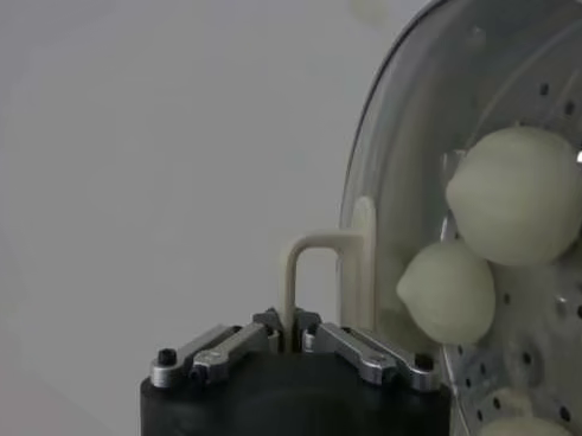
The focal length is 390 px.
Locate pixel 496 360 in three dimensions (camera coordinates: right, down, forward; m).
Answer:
(0.135, 0.094, 0.263)

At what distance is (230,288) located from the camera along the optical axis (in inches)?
19.33

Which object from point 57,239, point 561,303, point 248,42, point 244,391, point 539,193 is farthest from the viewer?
point 248,42

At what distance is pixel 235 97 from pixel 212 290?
0.25 meters

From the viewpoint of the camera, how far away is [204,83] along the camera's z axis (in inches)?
19.58

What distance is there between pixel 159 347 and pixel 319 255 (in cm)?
23.3

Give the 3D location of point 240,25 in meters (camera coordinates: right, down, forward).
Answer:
(-0.067, -0.252, 0.506)

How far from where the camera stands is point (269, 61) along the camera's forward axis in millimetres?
510

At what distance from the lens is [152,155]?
485 mm

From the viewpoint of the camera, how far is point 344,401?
0.13 meters

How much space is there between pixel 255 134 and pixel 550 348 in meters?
0.39

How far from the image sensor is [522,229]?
199 millimetres

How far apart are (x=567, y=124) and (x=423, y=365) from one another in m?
0.19

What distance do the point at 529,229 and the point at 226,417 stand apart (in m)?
0.17

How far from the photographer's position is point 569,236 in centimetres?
19.7

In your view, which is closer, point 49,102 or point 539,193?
point 539,193

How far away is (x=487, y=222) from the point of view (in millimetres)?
210

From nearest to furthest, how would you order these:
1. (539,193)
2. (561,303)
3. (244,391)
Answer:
(244,391) → (539,193) → (561,303)

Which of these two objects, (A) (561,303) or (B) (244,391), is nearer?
(B) (244,391)

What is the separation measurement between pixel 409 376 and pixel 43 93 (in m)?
0.52

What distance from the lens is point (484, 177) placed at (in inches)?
8.20

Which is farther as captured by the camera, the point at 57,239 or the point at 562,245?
the point at 57,239

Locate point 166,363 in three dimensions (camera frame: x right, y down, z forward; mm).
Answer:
(-47, 55, 144)
